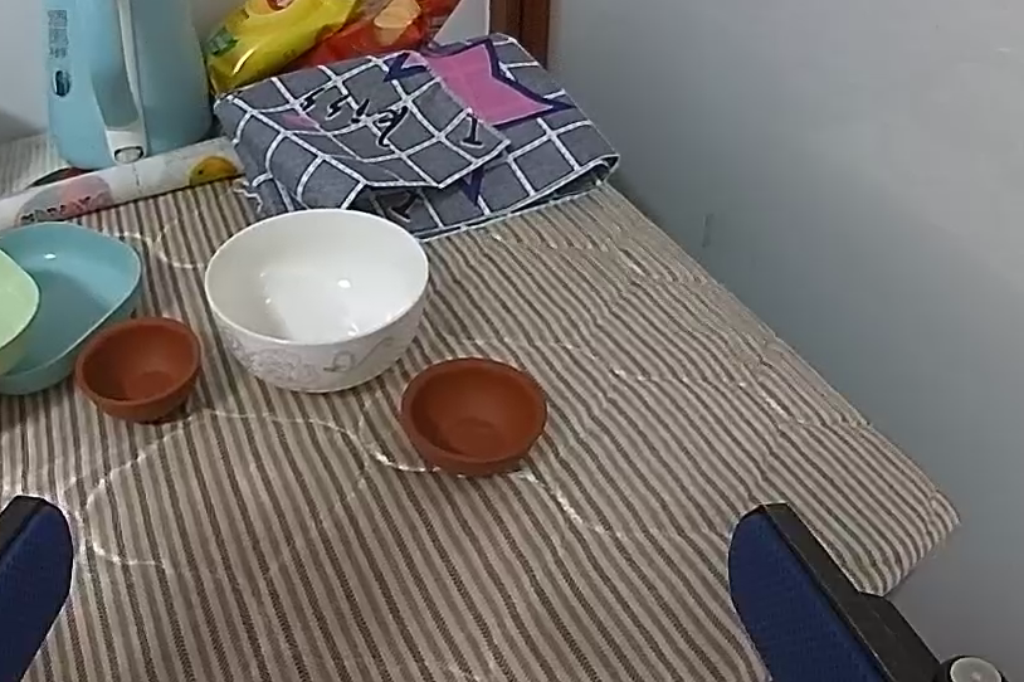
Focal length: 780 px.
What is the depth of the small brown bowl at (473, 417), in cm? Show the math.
True span ≈ 7.3 cm
Opposite edges: (401, 399), (541, 434)
Span in the image = √((541 - 401)² + (434 - 399)²) = 144 px
Distance = focal length × true span / span in the image = 780 × 7.3 / 144 = 39.5 cm
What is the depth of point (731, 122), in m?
0.611
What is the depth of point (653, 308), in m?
0.484
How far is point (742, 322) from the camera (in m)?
0.474
